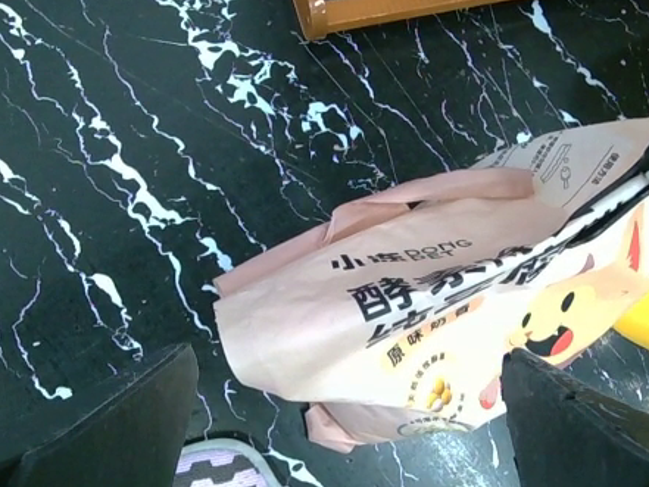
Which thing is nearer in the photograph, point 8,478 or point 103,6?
point 8,478

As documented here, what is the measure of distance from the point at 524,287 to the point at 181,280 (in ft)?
0.726

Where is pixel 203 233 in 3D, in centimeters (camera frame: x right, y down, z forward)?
(-7.9, -0.6, 38.4)

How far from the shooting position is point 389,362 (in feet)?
0.782

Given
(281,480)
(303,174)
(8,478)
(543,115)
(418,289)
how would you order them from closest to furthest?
(8,478) < (418,289) < (281,480) < (303,174) < (543,115)

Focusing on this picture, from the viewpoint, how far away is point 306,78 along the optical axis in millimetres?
413

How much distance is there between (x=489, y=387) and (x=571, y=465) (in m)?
0.194

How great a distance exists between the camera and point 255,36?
0.415 meters

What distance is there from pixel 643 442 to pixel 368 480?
309 millimetres

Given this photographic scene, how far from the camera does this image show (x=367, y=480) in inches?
14.28

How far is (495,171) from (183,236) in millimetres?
202

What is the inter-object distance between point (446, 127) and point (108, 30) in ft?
0.797

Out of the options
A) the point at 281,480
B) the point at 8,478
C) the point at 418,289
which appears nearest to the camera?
the point at 8,478

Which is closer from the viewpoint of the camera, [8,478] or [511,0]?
[8,478]

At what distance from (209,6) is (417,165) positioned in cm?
18.3

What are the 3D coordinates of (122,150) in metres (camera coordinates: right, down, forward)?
(-0.133, -0.061, 0.389)

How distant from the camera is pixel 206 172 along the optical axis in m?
0.392

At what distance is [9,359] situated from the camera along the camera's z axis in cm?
35.6

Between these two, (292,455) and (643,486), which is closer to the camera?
(643,486)

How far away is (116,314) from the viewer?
1.206 ft

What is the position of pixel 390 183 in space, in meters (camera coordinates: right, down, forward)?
(0.047, -0.042, 0.404)

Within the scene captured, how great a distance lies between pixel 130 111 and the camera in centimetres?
39.5

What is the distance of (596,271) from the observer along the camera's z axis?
26.5 centimetres
